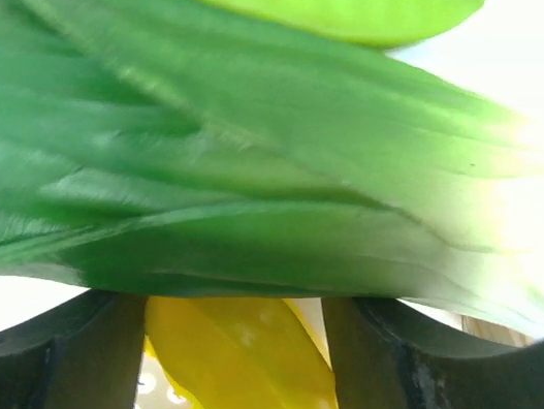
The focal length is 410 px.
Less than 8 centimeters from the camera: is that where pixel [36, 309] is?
no
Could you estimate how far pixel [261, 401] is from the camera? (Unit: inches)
about 4.3 inches
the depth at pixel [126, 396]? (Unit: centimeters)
about 9.7 centimeters
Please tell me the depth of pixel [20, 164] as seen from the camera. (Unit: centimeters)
about 7.6 centimeters
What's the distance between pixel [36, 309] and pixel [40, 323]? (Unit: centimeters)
about 12.7 centimeters
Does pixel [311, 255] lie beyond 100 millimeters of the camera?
no
